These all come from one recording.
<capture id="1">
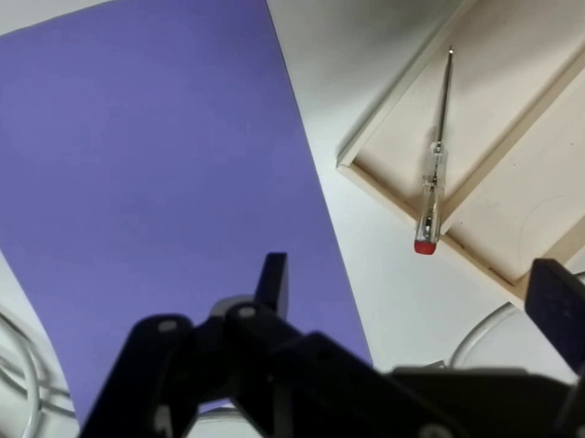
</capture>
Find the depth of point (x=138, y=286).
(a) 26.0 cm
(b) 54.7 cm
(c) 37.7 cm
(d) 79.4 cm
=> c
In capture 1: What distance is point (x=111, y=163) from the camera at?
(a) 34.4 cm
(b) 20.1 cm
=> a
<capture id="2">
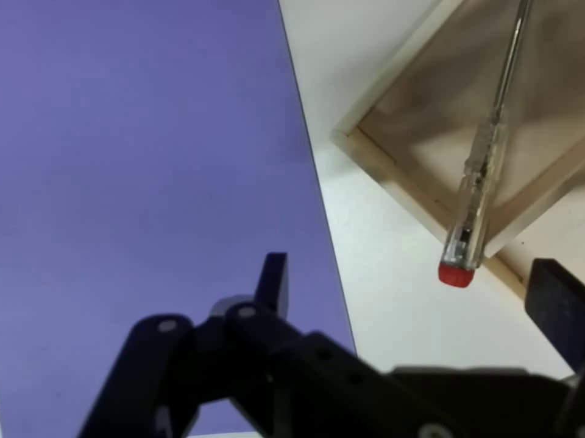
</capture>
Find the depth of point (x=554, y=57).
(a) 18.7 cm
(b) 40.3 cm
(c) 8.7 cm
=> a
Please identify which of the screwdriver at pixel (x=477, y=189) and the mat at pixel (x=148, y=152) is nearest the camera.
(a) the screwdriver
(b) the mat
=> a
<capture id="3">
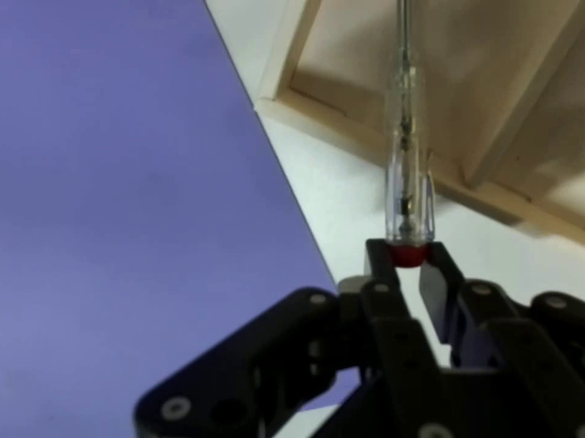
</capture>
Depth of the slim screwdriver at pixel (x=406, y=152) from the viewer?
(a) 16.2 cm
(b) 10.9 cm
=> a
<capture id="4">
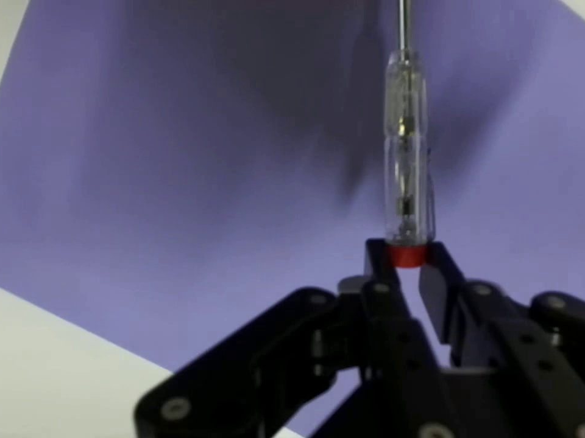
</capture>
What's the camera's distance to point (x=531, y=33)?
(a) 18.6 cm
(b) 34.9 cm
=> a
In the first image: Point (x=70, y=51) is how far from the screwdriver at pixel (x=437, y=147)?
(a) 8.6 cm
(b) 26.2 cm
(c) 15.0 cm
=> b
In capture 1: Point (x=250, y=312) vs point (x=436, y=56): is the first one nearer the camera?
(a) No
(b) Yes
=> b
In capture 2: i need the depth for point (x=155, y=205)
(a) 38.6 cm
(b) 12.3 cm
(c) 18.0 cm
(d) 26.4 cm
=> d
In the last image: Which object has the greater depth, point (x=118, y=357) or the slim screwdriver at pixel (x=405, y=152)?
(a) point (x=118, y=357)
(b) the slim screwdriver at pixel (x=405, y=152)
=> a
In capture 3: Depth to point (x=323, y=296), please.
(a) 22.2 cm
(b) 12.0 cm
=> b
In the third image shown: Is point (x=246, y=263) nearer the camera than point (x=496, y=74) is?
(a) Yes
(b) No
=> b
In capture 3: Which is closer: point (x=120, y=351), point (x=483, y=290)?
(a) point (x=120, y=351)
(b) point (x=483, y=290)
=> b
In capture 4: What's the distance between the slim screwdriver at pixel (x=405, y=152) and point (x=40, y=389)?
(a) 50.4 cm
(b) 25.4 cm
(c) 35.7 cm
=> b
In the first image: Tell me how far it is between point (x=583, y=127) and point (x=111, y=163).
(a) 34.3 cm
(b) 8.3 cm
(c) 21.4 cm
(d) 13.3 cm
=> a
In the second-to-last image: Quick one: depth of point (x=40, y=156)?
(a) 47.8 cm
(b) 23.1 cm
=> b
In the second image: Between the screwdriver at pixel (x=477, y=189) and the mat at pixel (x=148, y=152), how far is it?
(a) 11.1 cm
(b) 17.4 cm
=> b
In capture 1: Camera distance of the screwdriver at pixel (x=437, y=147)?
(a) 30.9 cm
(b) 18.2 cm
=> a
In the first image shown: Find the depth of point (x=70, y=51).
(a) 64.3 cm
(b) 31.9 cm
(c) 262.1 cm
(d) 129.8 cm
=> b
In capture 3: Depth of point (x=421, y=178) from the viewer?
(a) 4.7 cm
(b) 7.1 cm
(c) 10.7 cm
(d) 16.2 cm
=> d
